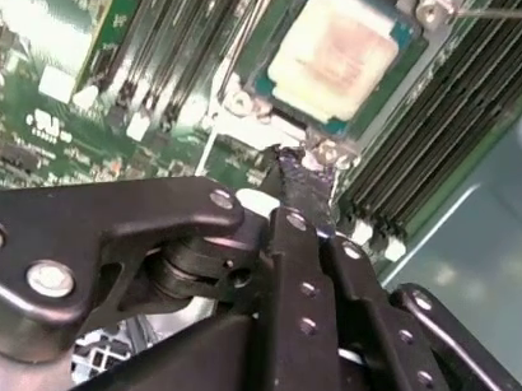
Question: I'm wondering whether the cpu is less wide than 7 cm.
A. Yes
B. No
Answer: A

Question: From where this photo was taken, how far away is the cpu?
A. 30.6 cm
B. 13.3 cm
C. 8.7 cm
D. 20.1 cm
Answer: D

